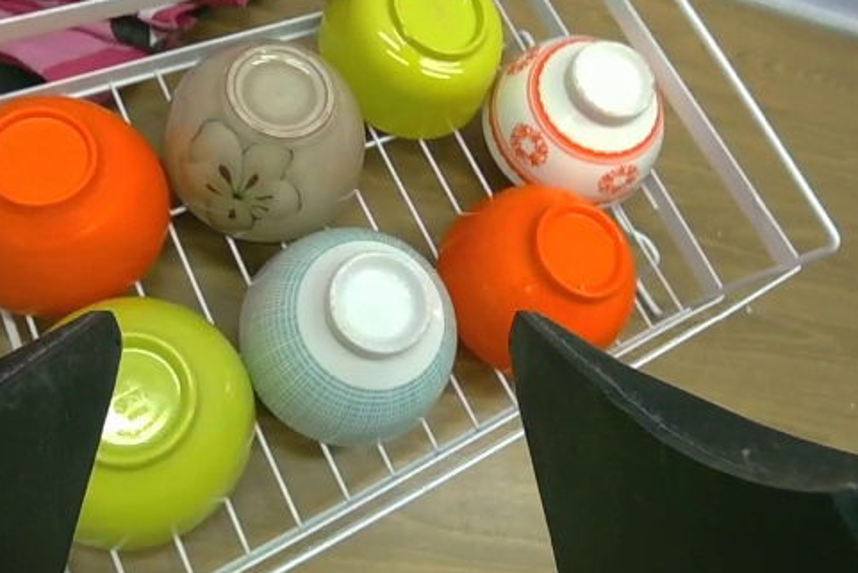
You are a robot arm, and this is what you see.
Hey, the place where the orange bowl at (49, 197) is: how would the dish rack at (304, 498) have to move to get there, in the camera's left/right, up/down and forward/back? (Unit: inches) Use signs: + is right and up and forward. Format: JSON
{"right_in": -4.1, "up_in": 6.1, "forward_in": -2.9}
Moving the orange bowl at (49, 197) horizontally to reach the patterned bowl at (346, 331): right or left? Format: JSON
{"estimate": "right"}
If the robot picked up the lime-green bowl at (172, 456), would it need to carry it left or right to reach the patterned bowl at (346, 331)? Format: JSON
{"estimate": "right"}
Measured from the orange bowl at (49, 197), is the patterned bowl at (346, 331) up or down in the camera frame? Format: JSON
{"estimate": "down"}
